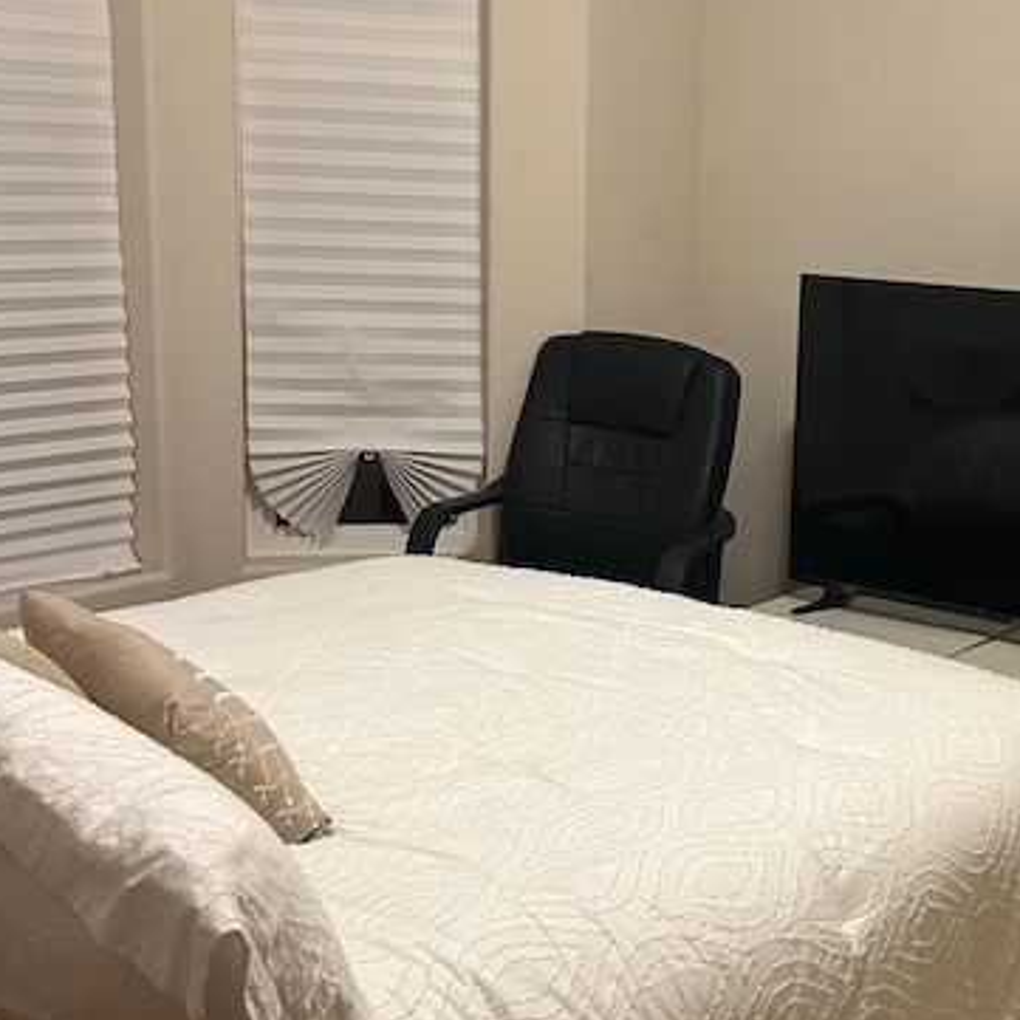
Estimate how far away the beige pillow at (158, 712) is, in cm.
186.0
